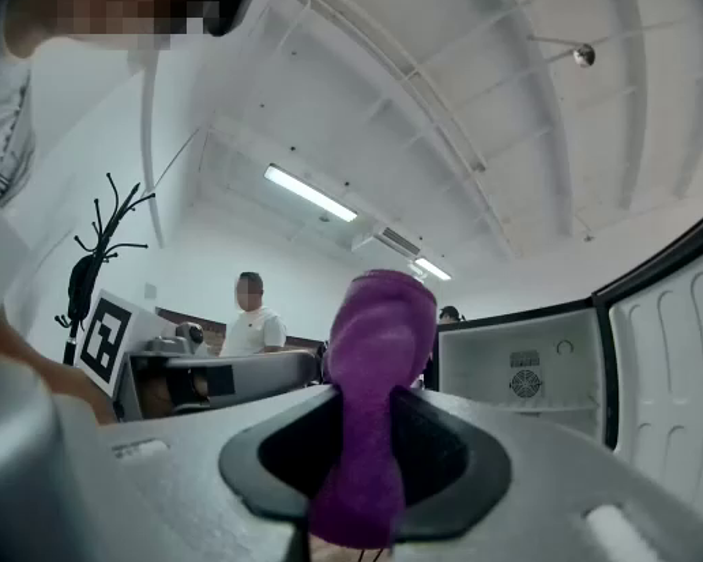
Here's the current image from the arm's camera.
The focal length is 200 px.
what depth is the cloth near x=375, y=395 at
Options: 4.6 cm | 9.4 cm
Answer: 9.4 cm
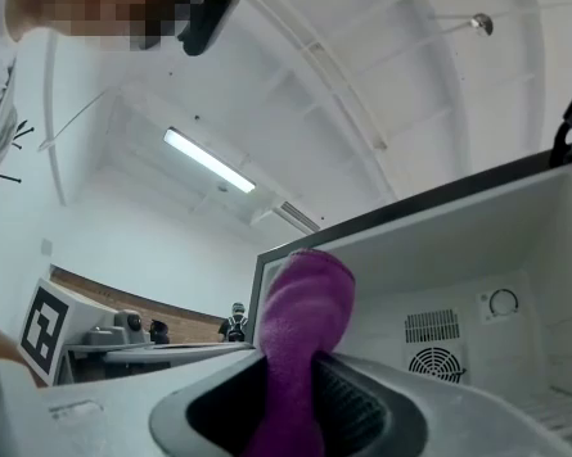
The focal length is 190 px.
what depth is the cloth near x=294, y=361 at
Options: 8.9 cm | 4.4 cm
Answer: 8.9 cm
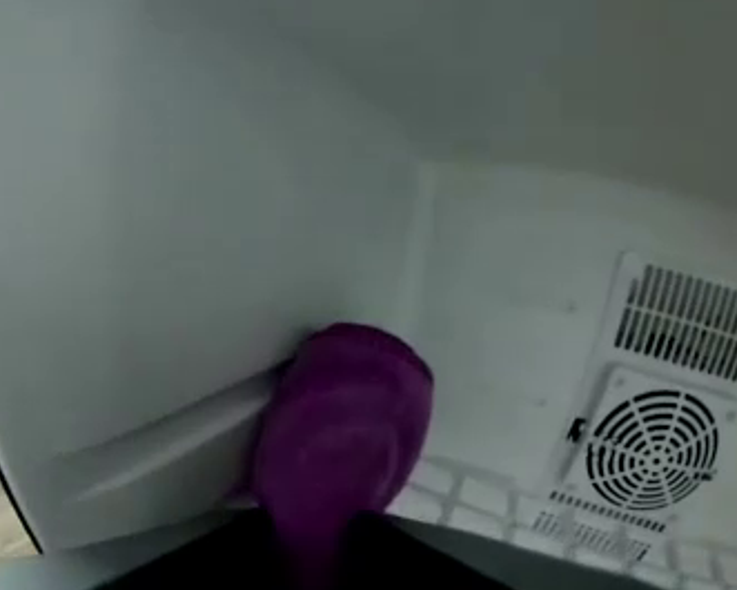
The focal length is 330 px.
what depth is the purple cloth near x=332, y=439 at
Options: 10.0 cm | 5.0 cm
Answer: 10.0 cm
